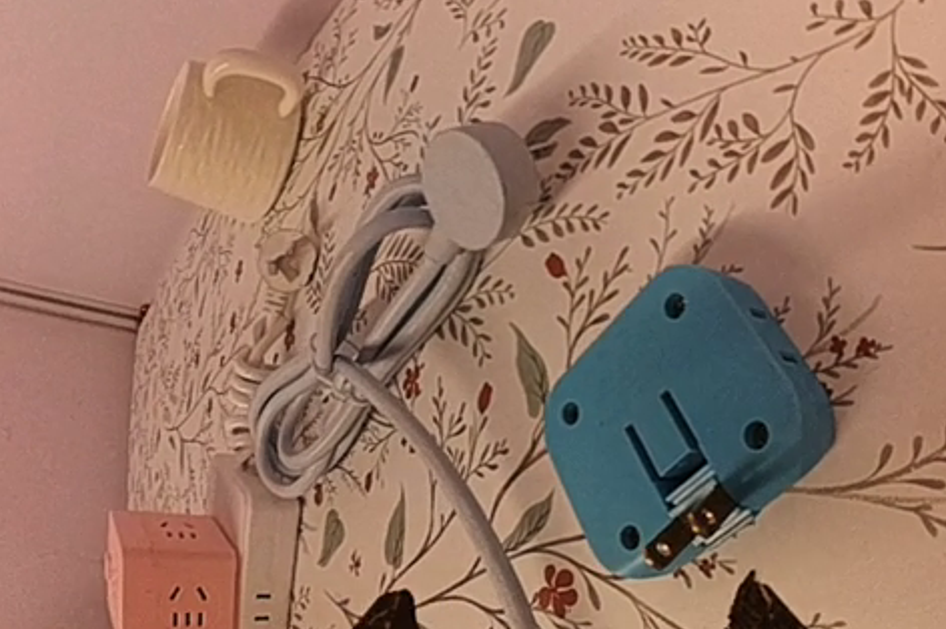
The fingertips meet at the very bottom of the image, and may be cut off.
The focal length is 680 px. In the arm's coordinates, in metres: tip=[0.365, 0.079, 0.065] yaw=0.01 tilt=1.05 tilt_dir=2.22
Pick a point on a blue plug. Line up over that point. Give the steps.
Blue plug: pixel (692, 415)
Going straight down, the gripper lands at: (779, 574)
Error right in the image ≈ -0.009 m
Error up in the image ≈ 0.035 m
Image right, in the arm's axes = (cos(yaw), sin(yaw)) = (cos(0.01), sin(0.01)) = (1.000, 0.010)
Image up, in the arm's axes = (-sin(yaw), cos(yaw)) = (-0.010, 1.000)
Move = error right × image right + error up × image up = -0.009 × (1.000, 0.010) + 0.035 × (-0.010, 1.000) = (-0.009, 0.035) m
New position = tip + move = (0.365, 0.079) + (-0.009, 0.035) = (0.356, 0.114) m
Distance to move = √((-0.009)² + 0.035²) = 0.036 m
Lined up already (within 0.02 m)? 0.036 ≥ 0.02, so no
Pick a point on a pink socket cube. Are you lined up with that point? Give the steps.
Pink socket cube: pixel (171, 561)
Going straight down, the gripper lands at: (779, 574)
Error right in the image ≈ -0.262 m
Error up in the image ≈ -0.019 m
Image right, in the arm's axes = (cos(yaw), sin(yaw)) = (cos(0.01), sin(0.01)) = (1.000, 0.010)
Image up, in the arm's axes = (-sin(yaw), cos(yaw)) = (-0.010, 1.000)
Move = error right × image right + error up × image up = -0.262 × (1.000, 0.010) + (-0.019) × (-0.010, 1.000) = (-0.262, -0.022) m
New position = tip + move = (0.365, 0.079) + (-0.262, -0.022) = (0.103, 0.057) m
Distance to move = √((-0.262)² + (-0.022)²) = 0.263 m
Lined up (within 0.02 m)? 0.263 ≥ 0.02, so no
